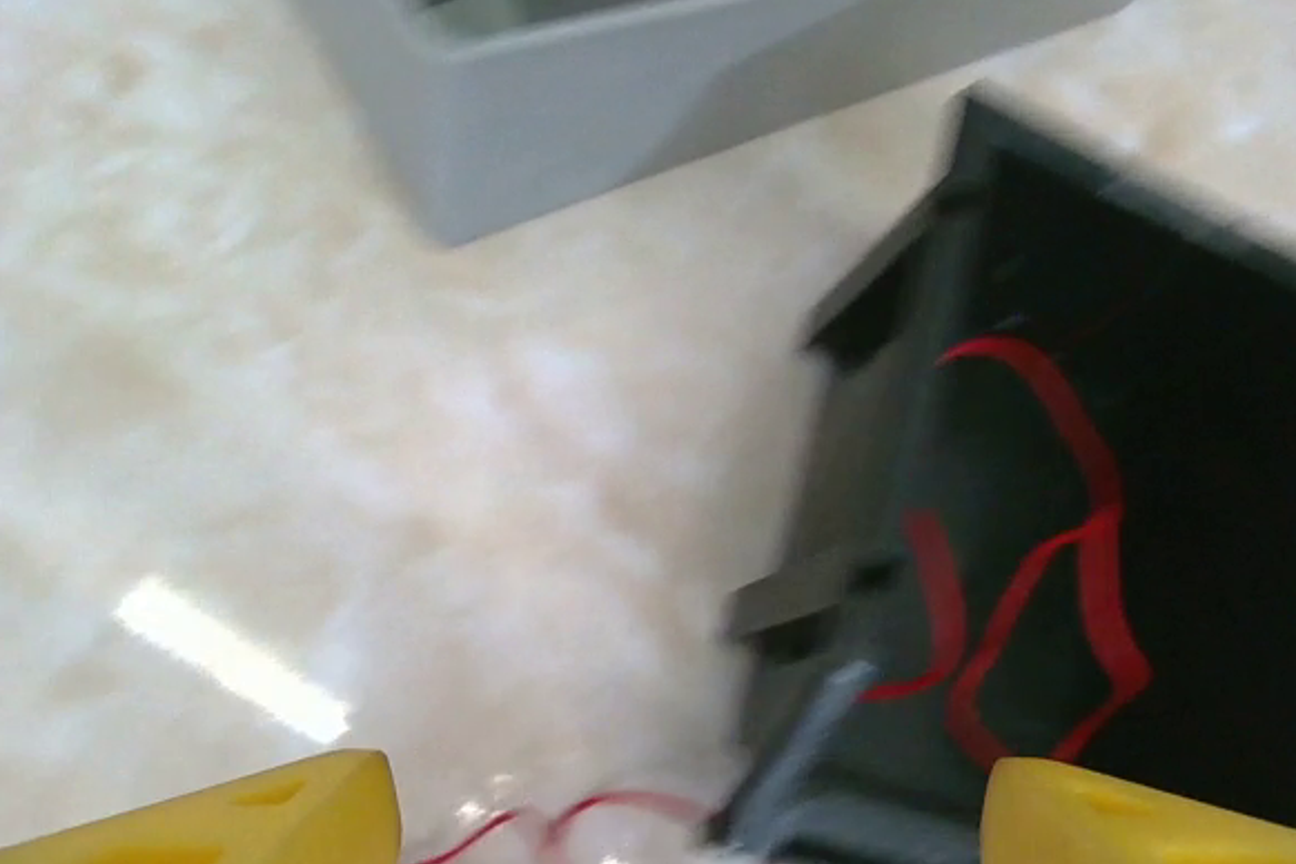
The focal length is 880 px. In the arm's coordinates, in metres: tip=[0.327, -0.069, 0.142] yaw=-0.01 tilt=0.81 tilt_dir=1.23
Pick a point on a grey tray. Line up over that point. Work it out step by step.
Grey tray: at (528, 76)
Going straight down, the gripper lands at: (517, 769)
Offset right in the image: about -0.016 m
Offset up in the image: about 0.140 m
Image right, in the arm's axes = (cos(yaw), sin(yaw)) = (cos(-0.01), sin(-0.01)) = (1.000, -0.010)
Image up, in the arm's axes = (-sin(yaw), cos(yaw)) = (0.010, 1.000)
Move = offset right * image right + offset up * image up = -0.016 * (1.000, -0.010) + 0.140 * (0.010, 1.000) = (-0.015, 0.140) m
New position = tip + move = (0.327, -0.069) + (-0.015, 0.140) = (0.312, 0.071) m
Distance to move = sqrt((-0.015)^2 + 0.140^2) = 0.141 m
Lined up before the move (within 0.02 m)? 0.141 >= 0.02, so no
